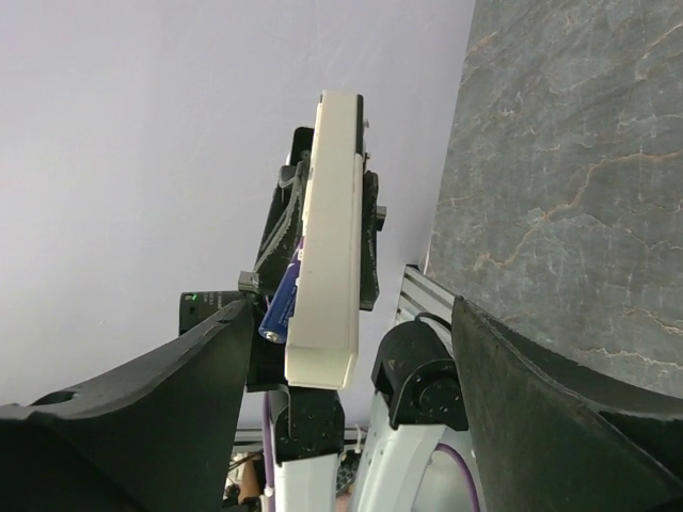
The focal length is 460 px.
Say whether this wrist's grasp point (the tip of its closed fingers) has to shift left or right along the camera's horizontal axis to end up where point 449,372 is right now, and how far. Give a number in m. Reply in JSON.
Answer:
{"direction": "right", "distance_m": 0.086}

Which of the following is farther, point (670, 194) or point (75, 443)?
point (670, 194)

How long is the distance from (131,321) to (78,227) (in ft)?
0.476

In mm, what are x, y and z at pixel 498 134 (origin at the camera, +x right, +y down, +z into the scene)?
(182, -140, 526)

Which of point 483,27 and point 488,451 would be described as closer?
point 488,451

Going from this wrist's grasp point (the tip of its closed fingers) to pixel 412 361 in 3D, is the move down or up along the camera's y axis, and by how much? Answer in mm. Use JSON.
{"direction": "down", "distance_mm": 70}

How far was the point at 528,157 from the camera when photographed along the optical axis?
47.1cm

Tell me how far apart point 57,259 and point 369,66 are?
0.493 m

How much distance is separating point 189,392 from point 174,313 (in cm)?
61.0

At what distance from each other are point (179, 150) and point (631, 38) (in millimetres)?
514

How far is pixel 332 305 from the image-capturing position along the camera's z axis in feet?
0.500

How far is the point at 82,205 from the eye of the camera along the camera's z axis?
23.71 inches

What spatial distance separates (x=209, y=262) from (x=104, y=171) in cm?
17.8

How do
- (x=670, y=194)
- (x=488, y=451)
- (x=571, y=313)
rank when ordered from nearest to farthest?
(x=488, y=451), (x=670, y=194), (x=571, y=313)

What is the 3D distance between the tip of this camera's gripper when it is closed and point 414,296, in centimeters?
55.6

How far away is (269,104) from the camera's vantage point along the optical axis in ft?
2.049

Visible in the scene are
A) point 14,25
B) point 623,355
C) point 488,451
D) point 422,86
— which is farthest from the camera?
point 422,86

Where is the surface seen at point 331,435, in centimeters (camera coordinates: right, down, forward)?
(-0.8, 14.3, 36.5)

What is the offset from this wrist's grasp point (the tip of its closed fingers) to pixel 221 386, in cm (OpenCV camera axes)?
(-3.3, 1.5, -3.4)

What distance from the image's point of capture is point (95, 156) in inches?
23.30

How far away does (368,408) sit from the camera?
0.767 metres

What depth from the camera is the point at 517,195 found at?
48.3 centimetres

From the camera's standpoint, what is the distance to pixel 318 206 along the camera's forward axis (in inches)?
7.15

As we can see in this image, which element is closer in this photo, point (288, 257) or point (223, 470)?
point (223, 470)

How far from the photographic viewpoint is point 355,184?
192 mm

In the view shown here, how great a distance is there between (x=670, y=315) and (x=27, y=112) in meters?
0.691

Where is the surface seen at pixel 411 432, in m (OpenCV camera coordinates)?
(0.060, 0.152, 0.393)
